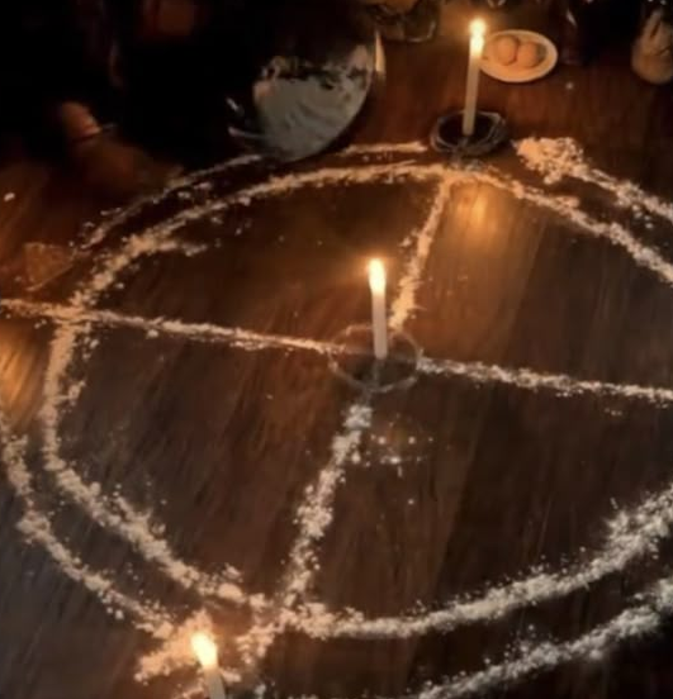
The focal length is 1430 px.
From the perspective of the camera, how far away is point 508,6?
2826 millimetres

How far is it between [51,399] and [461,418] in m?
0.62

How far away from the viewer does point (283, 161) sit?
254 centimetres

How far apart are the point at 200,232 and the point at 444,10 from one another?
0.77 m

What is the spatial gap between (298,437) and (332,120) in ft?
2.36

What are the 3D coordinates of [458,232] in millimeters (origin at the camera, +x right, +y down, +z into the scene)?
(205, -198, 2401)

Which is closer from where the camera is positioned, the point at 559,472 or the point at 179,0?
the point at 559,472

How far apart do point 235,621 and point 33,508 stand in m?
0.35

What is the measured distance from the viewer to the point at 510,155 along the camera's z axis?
2.53 meters

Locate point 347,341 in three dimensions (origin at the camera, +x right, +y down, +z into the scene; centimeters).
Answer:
(2, -1, 224)

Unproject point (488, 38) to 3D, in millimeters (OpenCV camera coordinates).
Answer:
(295, -604, 2747)

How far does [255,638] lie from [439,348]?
57 centimetres

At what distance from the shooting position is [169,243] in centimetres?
241

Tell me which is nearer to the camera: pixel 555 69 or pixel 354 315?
pixel 354 315

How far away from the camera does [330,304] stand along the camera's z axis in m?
2.30

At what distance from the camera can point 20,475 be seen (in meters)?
2.09

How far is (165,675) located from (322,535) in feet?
0.95

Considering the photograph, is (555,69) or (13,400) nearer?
(13,400)

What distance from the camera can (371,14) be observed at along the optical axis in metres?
2.79

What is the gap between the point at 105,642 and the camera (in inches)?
74.5

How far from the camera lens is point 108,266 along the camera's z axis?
2.38m
